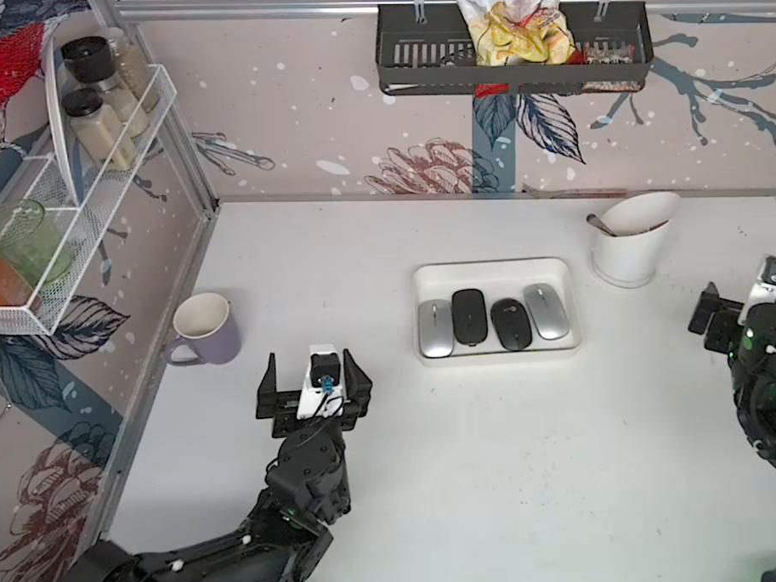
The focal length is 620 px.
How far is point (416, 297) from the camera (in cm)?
105.5
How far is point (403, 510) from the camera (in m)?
0.849
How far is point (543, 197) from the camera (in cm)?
125.1
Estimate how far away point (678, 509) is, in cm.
85.0
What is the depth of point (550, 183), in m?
1.249
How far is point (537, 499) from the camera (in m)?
0.855
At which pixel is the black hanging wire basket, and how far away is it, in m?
(423, 49), 0.950 m
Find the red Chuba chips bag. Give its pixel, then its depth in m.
(516, 15), 0.867 m
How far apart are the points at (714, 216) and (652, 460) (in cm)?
53.1
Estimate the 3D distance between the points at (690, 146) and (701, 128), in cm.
4.1
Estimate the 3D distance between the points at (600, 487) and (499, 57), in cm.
62.3
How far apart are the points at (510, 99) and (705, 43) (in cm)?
34.4
